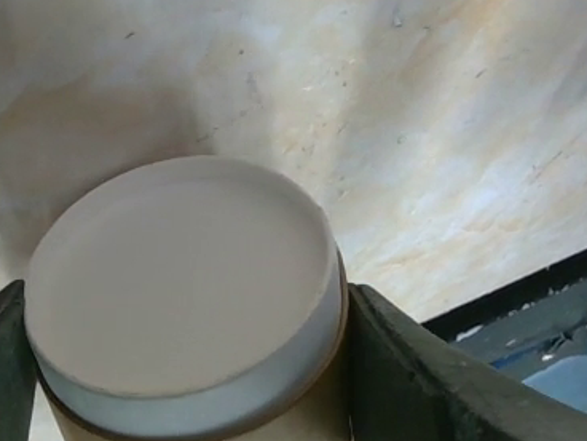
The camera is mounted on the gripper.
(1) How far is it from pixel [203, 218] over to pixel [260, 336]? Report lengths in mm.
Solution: About 31 millimetres.
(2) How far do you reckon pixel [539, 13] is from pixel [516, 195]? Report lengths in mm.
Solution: About 97 millimetres.
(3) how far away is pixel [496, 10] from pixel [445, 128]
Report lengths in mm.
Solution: About 40 millimetres.
